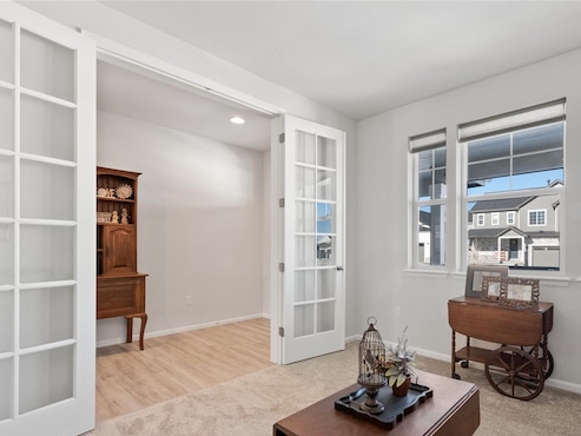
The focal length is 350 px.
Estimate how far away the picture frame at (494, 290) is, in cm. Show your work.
Opposite edges: (482, 277), (507, 277)
True span ≈ 19.4 cm
Span in pixels = 507 − 482 = 25 px
Distance = focal length × true span ÷ span in pixels = 350 × 19.4 ÷ 25 = 271.6 cm
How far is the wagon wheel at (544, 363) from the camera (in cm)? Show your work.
Opposite edges: (533, 347), (550, 377)
True span ≈ 26.4 cm
Span in pixels = √((550 − 533)² + (377 − 347)²) = 34 px
Distance = focal length × true span ÷ span in pixels = 350 × 26.4 ÷ 34 = 271.8 cm
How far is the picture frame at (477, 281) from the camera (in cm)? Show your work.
Opposite edges: (466, 275), (508, 275)
True span ≈ 36.3 cm
Span in pixels = 508 − 466 = 42 px
Distance = focal length × true span ÷ span in pixels = 350 × 36.3 ÷ 42 = 302.5 cm
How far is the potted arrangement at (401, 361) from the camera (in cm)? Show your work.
Opposite edges: (406, 325), (398, 396)
True span ≈ 30.6 cm
Span in pixels = √((406 − 398)² + (396 − 325)²) = 71 px
Distance = focal length × true span ÷ span in pixels = 350 × 30.6 ÷ 71 = 150.8 cm
